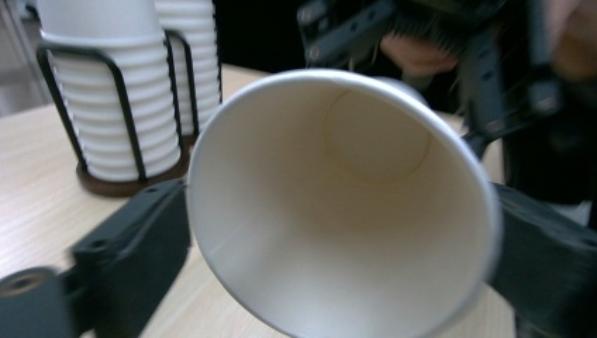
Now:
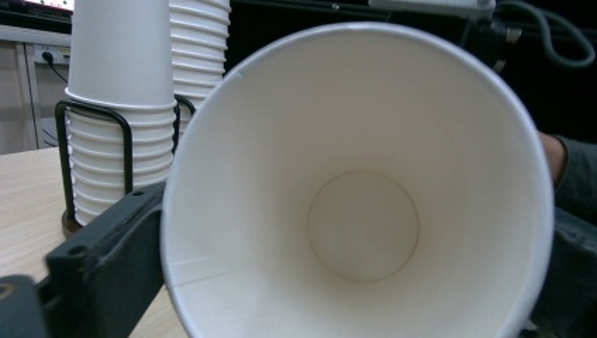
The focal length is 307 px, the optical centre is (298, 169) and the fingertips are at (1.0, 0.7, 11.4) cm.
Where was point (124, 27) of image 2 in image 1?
out of view
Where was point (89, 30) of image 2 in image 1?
out of view
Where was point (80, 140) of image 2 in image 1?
[72, 88]
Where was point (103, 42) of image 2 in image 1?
out of view
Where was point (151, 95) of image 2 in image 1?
[135, 28]
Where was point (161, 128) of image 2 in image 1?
[153, 66]
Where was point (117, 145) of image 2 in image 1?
[110, 90]
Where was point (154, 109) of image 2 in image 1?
[141, 44]
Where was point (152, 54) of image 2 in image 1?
out of view
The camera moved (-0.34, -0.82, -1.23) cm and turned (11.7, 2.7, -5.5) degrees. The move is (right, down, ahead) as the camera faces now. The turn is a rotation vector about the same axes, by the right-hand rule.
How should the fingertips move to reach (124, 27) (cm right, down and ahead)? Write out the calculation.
Same point in image 1: out of view, so can't triangulate
Depth by eye: about 22.9 cm
Right of the camera: about -13.1 cm
Down from the camera: about -10.7 cm
From the fingertips = (right, down, depth) - fingertips = (-13.1, -10.7, 22.9) - (1.0, 0.7, 11.4) = (-14.1, -11.4, 11.5) cm
Between the fingers? no
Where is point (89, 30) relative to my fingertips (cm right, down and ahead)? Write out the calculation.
Same point in image 1: out of view, so can't triangulate
Depth by eye: about 22.5 cm
Right of the camera: about -15.5 cm
Down from the camera: about -10.3 cm
From the fingertips = (right, down, depth) - fingertips = (-15.5, -10.3, 22.5) - (1.0, 0.7, 11.4) = (-16.5, -11.0, 11.1) cm
Between the fingers? no
